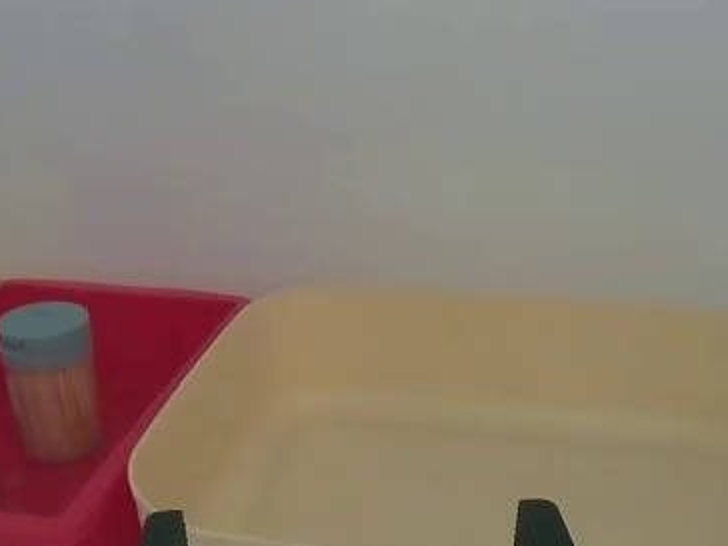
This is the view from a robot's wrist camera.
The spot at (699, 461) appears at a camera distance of 437 mm.
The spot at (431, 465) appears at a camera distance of 426 mm.
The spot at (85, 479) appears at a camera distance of 395 mm.
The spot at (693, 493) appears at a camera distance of 412 mm.
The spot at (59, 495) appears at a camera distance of 383 mm.
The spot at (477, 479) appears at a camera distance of 417 mm.
